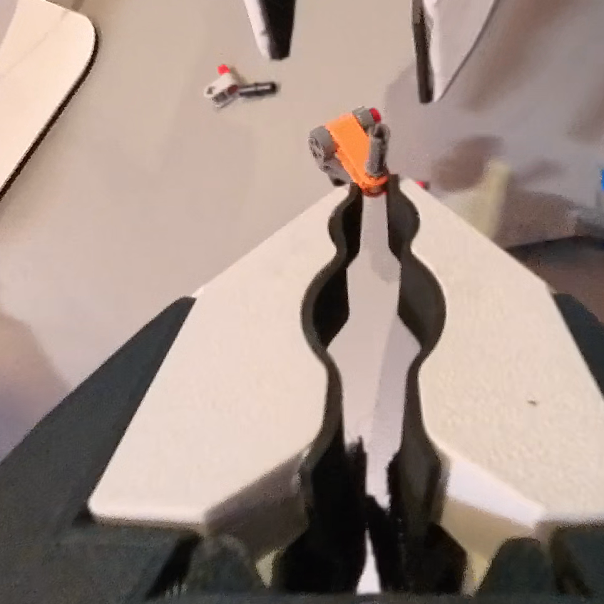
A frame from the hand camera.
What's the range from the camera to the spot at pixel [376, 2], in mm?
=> 227mm
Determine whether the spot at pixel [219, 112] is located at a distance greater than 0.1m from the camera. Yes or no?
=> yes
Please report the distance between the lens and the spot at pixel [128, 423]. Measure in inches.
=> 3.1in
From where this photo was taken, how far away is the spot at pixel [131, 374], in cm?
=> 8.6cm
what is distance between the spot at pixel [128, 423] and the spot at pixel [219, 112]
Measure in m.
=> 0.200m
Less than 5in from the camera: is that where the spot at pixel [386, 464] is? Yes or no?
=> no
